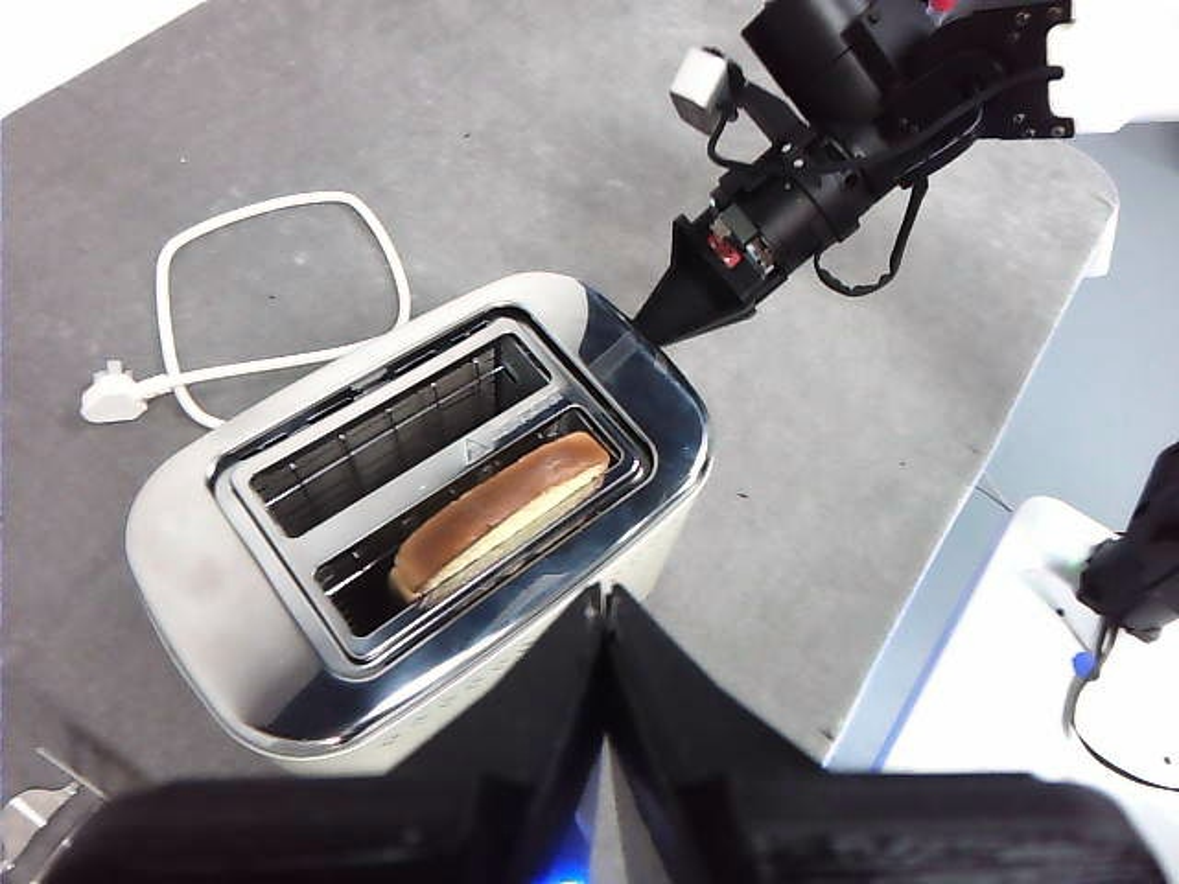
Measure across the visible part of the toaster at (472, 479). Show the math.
Real size ≈ 25.1 cm
Endpoints: (186, 676), (660, 351)
Apparent size = √((660 - 186)² + (676 - 351)²) = 575 px
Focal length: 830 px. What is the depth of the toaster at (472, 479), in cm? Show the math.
Distance from the camera = focal length × real size / apparent size = 830 × 25.1 / 575 = 36.2 cm
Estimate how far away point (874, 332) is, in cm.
66.7
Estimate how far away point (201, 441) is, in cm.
36.6
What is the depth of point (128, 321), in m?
0.60
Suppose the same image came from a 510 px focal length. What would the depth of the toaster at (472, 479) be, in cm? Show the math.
Distance from the camera = focal length × real size / apparent size = 510 × 25.1 / 575 = 22.3 cm
